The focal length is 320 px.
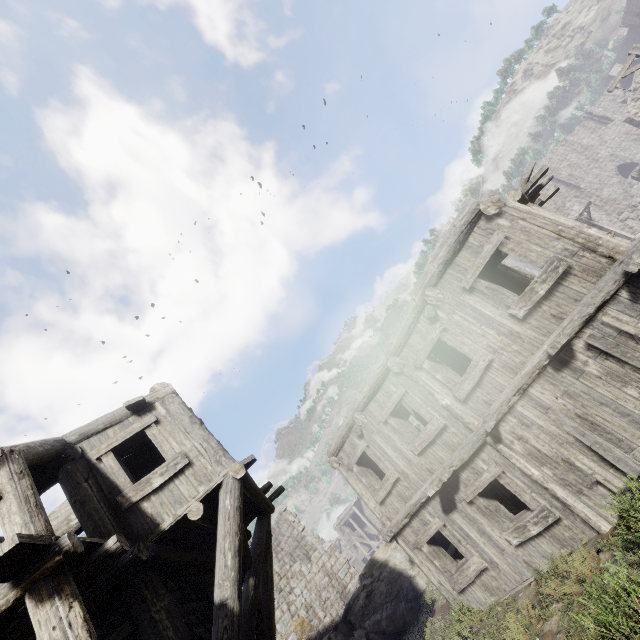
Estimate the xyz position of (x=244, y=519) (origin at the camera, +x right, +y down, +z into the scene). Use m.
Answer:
(-2.24, 5.92, 9.49)

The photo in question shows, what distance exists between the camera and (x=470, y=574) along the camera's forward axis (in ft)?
26.6

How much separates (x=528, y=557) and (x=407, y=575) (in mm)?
8830

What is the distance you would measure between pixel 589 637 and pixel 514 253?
6274 millimetres

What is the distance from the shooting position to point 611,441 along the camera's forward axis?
5.99 m

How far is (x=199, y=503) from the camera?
614cm

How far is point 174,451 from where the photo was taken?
680 centimetres

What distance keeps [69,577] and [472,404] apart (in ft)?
25.2

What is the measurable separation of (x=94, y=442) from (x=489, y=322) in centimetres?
901

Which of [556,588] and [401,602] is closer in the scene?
[556,588]

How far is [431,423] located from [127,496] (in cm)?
696

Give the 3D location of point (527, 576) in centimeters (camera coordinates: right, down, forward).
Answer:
(472, 584, 729)

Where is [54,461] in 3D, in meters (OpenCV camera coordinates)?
(-5.33, 2.84, 6.43)

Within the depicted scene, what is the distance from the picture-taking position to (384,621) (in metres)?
12.1

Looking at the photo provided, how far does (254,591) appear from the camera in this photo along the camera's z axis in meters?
6.67

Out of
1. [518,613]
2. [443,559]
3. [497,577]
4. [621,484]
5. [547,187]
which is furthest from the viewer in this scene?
[547,187]

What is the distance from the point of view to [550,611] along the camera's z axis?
6.00 m

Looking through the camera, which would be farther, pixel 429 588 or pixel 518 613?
pixel 429 588

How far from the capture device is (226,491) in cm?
629

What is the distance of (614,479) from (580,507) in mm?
926

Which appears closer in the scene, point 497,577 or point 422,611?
point 497,577

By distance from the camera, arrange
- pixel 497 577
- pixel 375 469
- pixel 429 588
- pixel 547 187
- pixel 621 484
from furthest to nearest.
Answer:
pixel 547 187 → pixel 429 588 → pixel 375 469 → pixel 497 577 → pixel 621 484

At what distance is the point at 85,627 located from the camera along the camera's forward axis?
11.6 feet
